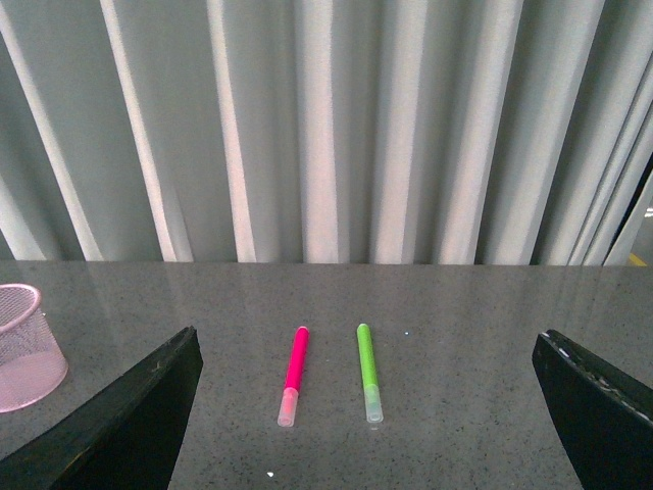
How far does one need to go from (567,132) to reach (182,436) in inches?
25.25

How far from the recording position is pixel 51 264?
2.185 feet

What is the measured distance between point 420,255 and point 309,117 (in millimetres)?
296

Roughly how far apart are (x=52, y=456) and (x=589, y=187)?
2.202 ft

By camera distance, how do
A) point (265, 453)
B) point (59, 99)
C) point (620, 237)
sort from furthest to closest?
point (620, 237) → point (59, 99) → point (265, 453)

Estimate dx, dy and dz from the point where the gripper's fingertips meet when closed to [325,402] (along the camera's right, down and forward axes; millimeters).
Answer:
(-9, 134, 315)

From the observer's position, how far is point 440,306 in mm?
563

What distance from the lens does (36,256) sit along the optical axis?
678 mm

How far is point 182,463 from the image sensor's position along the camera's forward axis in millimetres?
357

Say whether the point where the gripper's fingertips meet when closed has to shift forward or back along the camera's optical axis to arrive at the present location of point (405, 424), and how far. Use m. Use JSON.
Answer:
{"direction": "forward", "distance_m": 0.292}

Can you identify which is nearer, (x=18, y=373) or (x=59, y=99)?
(x=18, y=373)

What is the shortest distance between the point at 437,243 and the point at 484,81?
0.853 feet

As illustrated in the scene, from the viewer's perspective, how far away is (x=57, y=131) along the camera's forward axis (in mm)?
547

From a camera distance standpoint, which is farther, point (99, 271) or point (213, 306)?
point (99, 271)

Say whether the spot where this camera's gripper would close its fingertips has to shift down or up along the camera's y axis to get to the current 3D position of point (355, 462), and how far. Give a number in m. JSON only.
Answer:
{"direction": "down", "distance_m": 0.166}

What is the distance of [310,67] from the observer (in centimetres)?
51.6

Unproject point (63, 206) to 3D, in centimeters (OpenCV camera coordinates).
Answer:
(-43.1, -7.1, 66.0)

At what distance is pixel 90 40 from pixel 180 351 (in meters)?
0.596

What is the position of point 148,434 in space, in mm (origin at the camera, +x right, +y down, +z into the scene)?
(-34, 35, 77)

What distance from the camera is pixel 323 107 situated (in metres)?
0.537

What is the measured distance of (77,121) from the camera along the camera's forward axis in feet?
1.829

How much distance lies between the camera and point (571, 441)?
8.5 cm

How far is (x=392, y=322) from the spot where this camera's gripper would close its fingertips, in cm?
44.4

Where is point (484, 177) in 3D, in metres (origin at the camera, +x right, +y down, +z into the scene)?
(0.222, -0.103, 0.573)

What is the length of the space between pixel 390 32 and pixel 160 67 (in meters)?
0.301

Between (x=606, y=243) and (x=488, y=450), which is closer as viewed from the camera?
(x=488, y=450)

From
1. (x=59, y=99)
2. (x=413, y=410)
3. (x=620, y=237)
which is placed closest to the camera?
(x=413, y=410)
